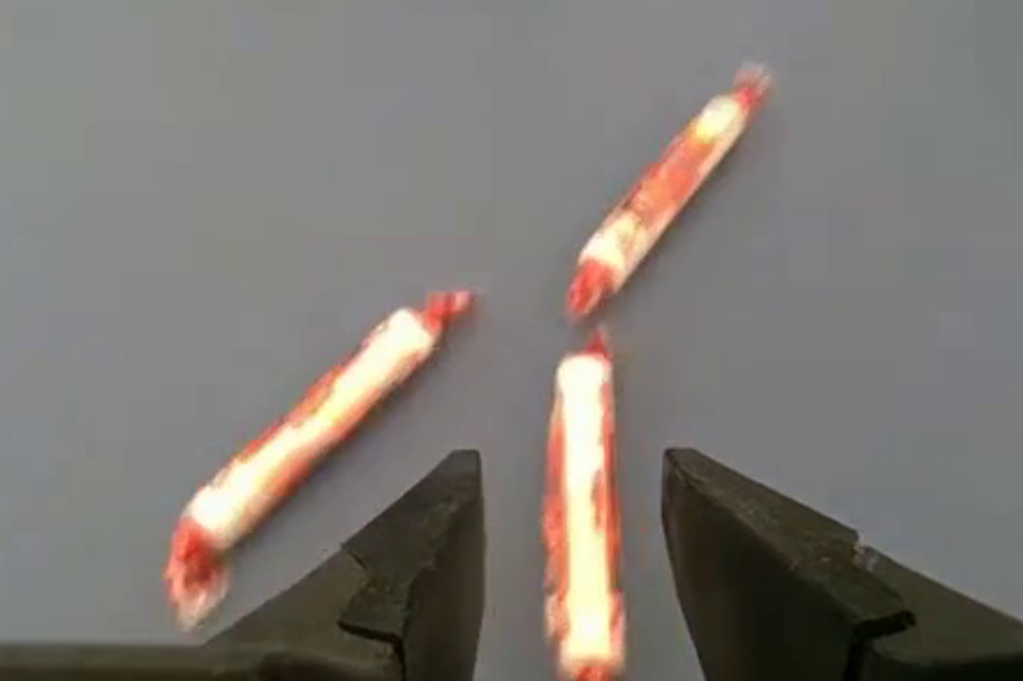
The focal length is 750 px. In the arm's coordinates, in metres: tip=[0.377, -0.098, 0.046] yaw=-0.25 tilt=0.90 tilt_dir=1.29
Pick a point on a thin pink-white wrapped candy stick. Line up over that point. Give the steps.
Thin pink-white wrapped candy stick: at (577, 520)
Spot straight below the gripper: (545, 575)
Error right in the picture ≈ 0.006 m
Error up in the picture ≈ 0.010 m
Picture right, in the arm's axes = (cos(yaw), sin(yaw)) = (cos(-0.25), sin(-0.25)) = (0.969, -0.247)
Picture up, in the arm's axes = (-sin(yaw), cos(yaw)) = (0.247, 0.969)
Move = error right · picture right + error up · picture up = 0.006 · (0.969, -0.247) + 0.010 · (0.247, 0.969) = (0.008, 0.008) m
New position = tip + move = (0.377, -0.098) + (0.008, 0.008) = (0.385, -0.090) m
Distance to move = √(0.008² + 0.008²) = 0.011 m
Lined up before moving (within 0.02 m)? 0.011 < 0.02, so yes
